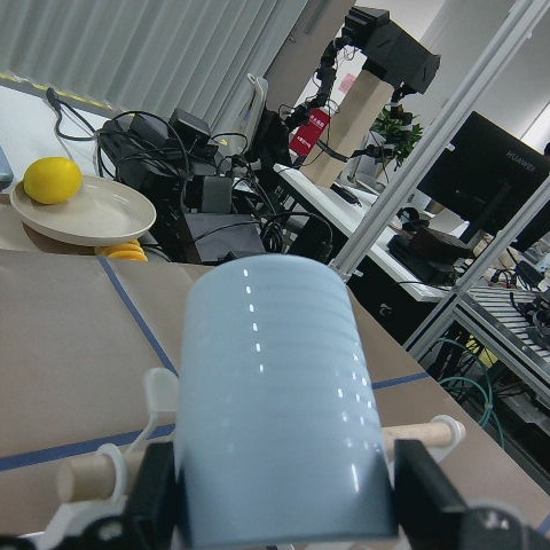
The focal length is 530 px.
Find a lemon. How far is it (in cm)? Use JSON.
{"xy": [53, 178], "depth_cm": 73.7}
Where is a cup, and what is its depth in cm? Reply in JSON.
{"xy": [280, 458], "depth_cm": 12.9}
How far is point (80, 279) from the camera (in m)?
0.558
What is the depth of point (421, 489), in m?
0.127
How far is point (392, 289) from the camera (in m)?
1.528
